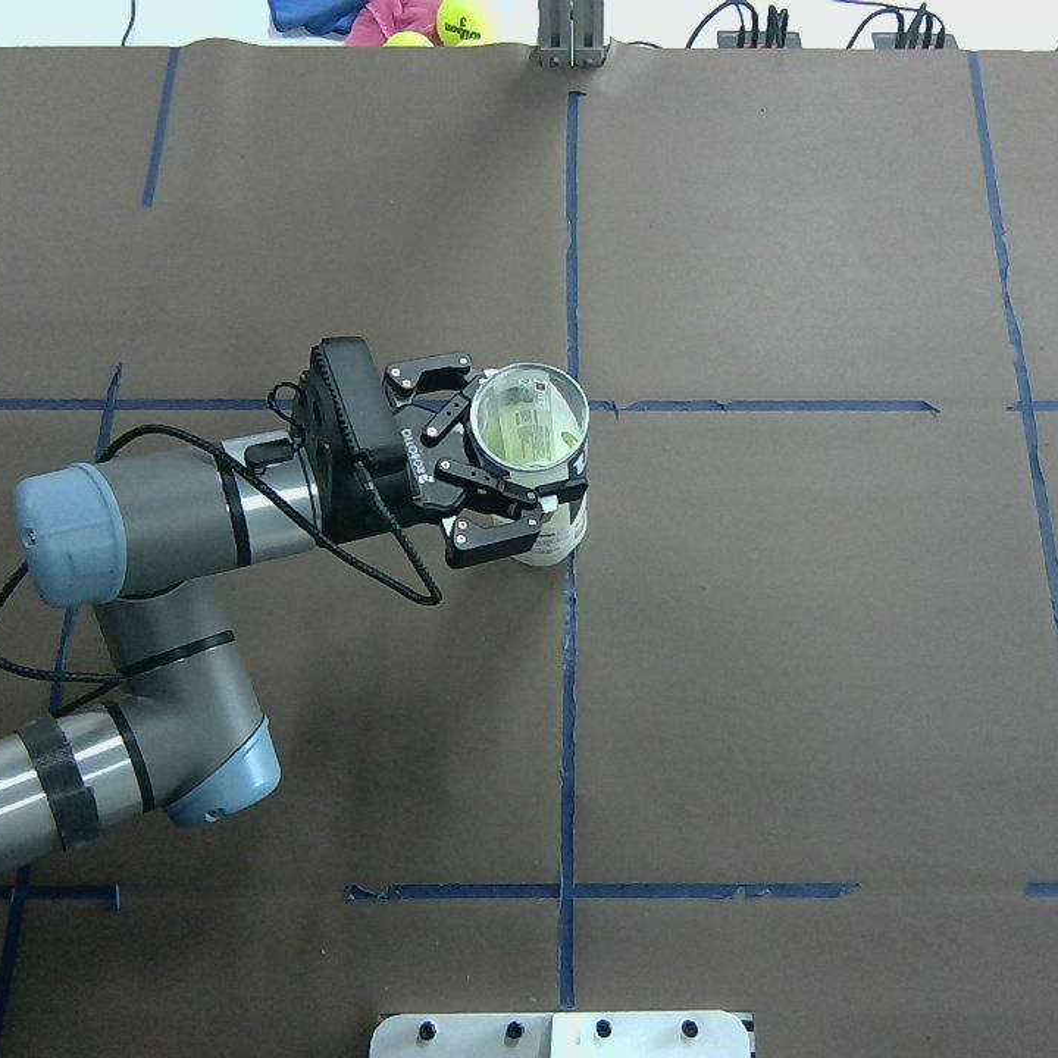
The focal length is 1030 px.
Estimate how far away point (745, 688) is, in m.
0.812
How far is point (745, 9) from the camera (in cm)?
114.1
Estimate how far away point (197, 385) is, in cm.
89.7
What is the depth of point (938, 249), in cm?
95.9
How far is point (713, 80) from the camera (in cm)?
102.7
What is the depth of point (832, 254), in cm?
95.5
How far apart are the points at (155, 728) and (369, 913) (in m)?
0.226
